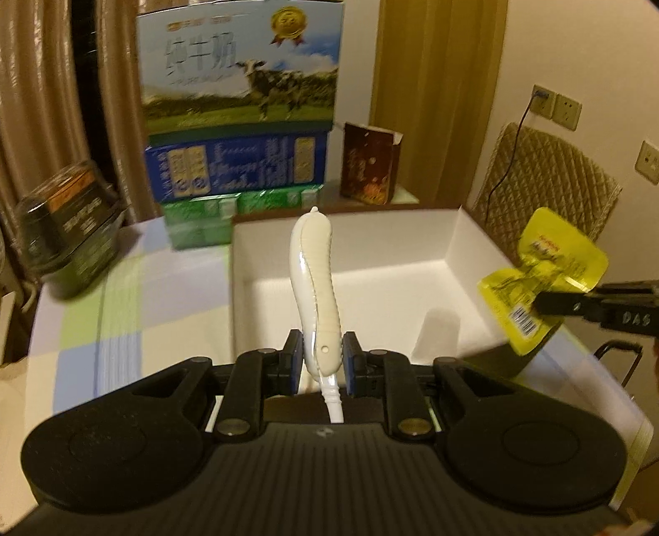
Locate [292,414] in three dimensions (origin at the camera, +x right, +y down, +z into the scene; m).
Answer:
(-0.029, 0.117, 0.228)

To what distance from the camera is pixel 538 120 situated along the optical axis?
70.9cm

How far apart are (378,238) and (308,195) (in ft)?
0.446

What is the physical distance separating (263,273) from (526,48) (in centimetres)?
99.7

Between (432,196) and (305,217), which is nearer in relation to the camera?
(305,217)

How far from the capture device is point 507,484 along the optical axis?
0.039 metres

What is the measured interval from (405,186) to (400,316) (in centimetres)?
54.3

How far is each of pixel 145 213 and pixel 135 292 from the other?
106.1 cm

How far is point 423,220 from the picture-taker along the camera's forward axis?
0.450m

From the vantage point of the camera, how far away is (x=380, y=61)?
575 millimetres

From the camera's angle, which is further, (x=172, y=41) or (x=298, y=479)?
(x=172, y=41)

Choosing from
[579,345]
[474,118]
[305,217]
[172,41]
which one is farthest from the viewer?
[474,118]

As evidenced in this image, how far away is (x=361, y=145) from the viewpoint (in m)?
0.557

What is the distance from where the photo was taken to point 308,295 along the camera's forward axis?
6.57 inches

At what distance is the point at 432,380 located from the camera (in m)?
0.093

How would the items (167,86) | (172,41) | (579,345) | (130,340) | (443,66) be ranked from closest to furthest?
1. (172,41)
2. (167,86)
3. (130,340)
4. (579,345)
5. (443,66)

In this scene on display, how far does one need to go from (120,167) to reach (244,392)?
142.4 centimetres

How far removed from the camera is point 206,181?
435 mm

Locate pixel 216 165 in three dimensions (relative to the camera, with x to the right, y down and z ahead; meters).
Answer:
(-0.167, -0.152, 0.422)

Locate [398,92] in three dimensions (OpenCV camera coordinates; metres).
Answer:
(0.168, -0.421, 0.649)

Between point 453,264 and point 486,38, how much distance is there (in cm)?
74.2

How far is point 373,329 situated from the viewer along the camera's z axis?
0.406m

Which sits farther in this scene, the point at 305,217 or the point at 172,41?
the point at 172,41
